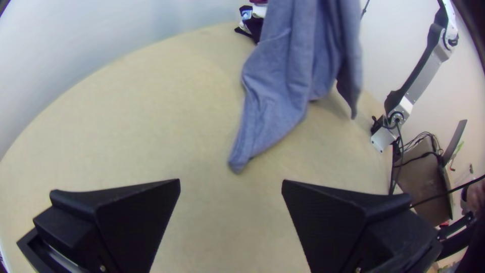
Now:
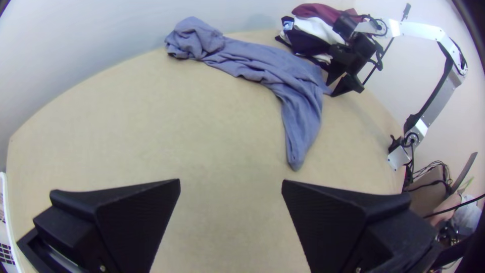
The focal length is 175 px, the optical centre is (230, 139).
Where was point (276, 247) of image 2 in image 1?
[255, 263]
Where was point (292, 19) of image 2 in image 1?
[250, 8]
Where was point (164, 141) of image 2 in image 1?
[120, 164]
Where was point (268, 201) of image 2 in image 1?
[238, 215]
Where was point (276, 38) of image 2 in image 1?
[235, 29]
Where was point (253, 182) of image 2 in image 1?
[218, 196]
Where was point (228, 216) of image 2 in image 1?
[195, 238]
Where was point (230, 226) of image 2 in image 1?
[199, 248]
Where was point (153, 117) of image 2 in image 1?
[107, 139]
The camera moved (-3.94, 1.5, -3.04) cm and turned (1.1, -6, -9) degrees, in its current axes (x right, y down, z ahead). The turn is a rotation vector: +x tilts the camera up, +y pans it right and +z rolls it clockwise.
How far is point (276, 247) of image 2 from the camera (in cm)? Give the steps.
Same point in image 1: (255, 263)
Lens distortion: too large to triangulate
Depth by eye ~ 20.6 cm
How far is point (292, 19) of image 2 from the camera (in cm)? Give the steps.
Same point in image 1: (250, 8)
Lens distortion: too large to triangulate
Depth by eye ~ 50.2 cm
